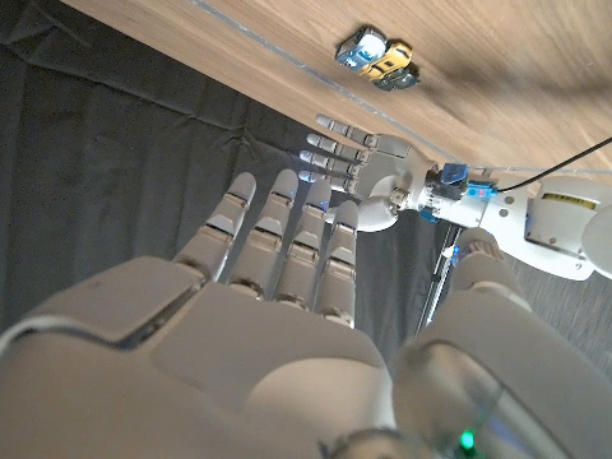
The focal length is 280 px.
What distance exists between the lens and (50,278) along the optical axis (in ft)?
1.936

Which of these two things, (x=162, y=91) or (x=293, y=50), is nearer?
(x=293, y=50)

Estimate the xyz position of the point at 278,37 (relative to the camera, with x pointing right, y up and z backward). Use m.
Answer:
(-0.035, 0.231, -0.379)

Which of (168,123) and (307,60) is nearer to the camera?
(307,60)

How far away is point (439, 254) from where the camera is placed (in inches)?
41.69

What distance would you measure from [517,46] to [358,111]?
0.967 feet

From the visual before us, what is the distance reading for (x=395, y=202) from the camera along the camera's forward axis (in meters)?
0.364

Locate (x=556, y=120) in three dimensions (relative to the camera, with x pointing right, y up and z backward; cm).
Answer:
(31.6, 12.6, -35.5)

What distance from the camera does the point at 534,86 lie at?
30.5 cm

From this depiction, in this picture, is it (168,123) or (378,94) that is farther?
(168,123)

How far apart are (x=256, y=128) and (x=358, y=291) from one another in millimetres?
556

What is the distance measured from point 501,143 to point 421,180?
235 mm

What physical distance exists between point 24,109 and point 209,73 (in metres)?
0.335

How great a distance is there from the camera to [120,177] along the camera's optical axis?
61.3cm

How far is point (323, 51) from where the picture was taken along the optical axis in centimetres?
37.7

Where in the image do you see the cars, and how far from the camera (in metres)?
(376,54), 0.319 metres

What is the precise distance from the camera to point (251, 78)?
0.552m

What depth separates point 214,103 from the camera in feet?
2.198
